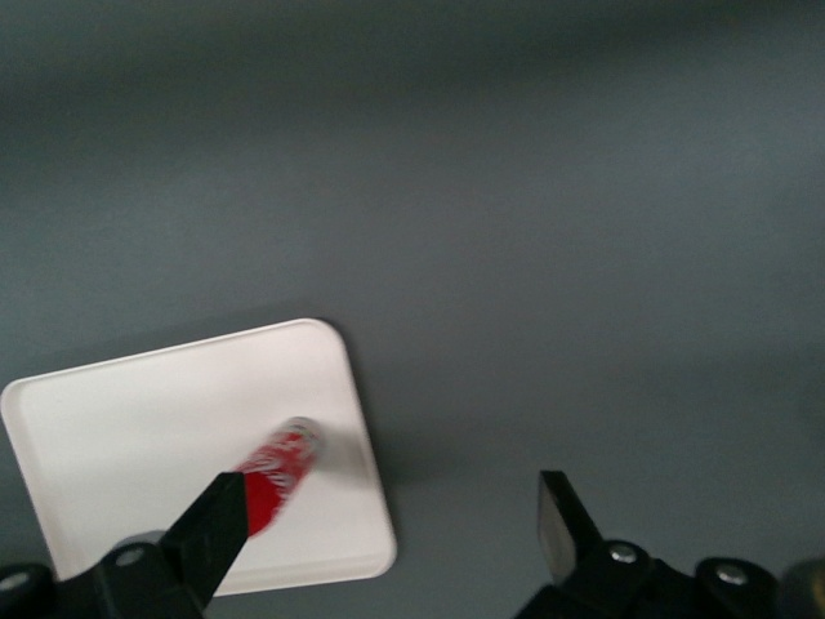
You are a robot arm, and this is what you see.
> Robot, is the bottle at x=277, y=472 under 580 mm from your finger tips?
Yes.
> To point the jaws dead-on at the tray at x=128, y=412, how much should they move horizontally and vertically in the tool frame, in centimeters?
Left: 28.6 cm, down: 9.4 cm.
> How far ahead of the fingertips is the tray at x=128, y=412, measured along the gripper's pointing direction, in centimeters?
33.3 cm.
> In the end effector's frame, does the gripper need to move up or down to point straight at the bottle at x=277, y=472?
Down.
